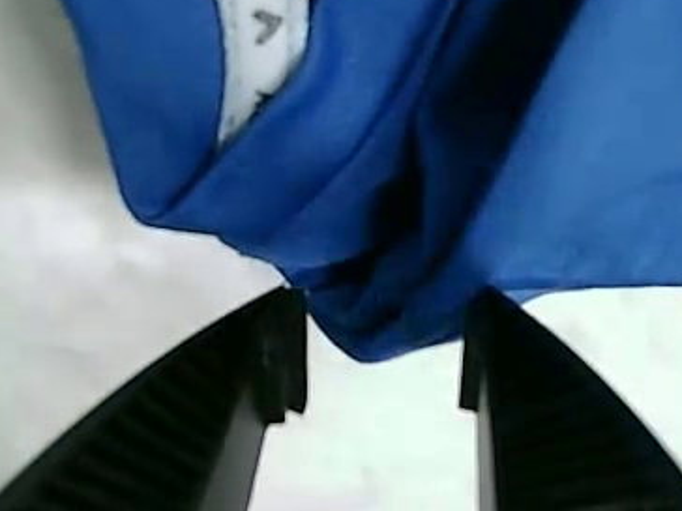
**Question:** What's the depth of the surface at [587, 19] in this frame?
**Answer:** 11.5 centimeters

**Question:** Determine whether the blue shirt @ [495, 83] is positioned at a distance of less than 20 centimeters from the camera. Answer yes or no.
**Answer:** yes

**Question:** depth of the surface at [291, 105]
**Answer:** 11.2 centimeters

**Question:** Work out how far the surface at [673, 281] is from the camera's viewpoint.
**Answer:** 15.0 centimeters

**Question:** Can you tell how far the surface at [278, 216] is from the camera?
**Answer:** 12.4 centimeters

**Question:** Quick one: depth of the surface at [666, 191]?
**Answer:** 14.0 centimeters

